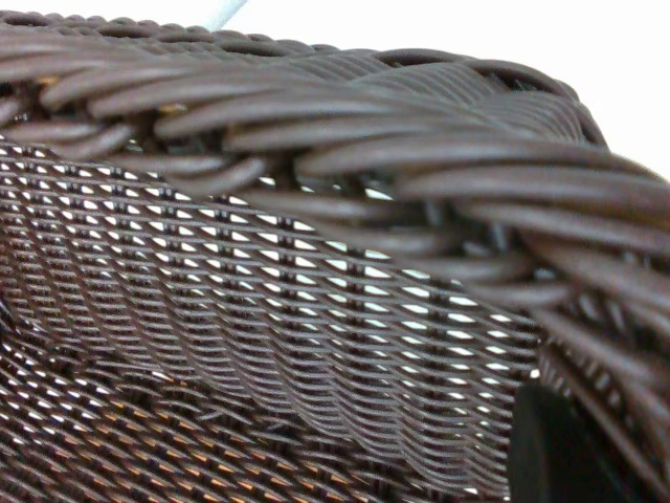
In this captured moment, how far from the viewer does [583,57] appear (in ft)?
1.179

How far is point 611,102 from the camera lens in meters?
0.349

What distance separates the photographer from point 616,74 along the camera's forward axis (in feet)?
1.140

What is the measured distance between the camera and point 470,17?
0.406 metres

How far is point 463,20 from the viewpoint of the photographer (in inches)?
16.14

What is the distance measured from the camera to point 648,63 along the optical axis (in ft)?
1.107

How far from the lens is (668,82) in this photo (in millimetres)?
331

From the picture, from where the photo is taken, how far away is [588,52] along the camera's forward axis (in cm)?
35.8

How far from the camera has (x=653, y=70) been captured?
33.6cm
